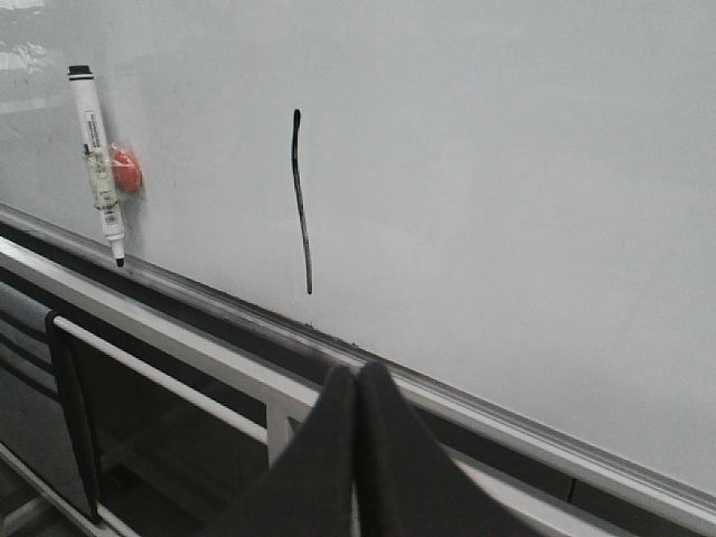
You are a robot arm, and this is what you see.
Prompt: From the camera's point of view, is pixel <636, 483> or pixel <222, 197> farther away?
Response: pixel <222, 197>

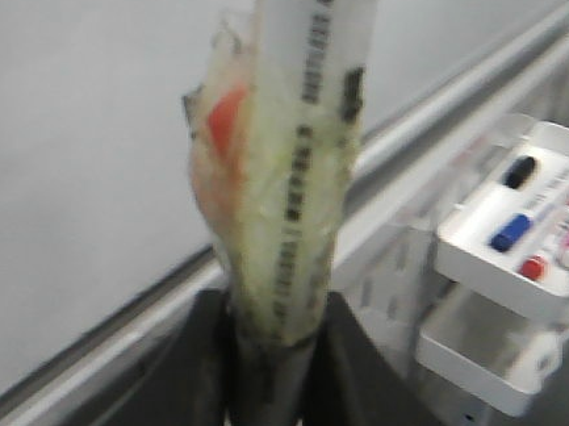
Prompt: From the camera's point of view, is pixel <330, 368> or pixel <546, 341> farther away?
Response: pixel <546, 341>

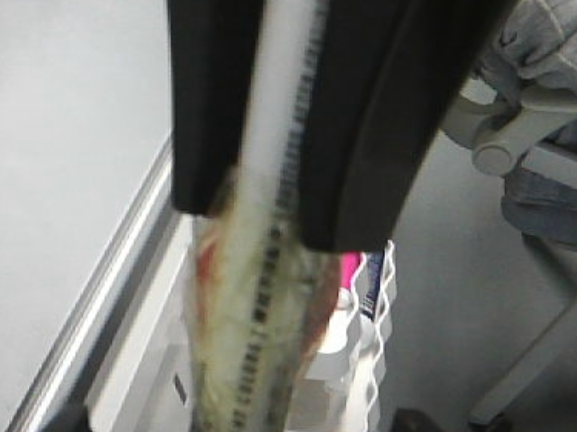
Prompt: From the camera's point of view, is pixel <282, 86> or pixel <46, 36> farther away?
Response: pixel <46, 36>

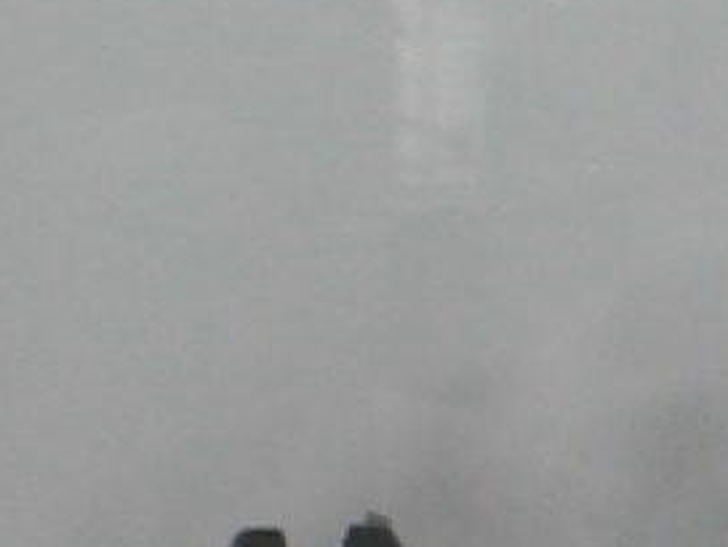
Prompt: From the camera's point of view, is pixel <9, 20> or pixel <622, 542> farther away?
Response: pixel <622, 542>

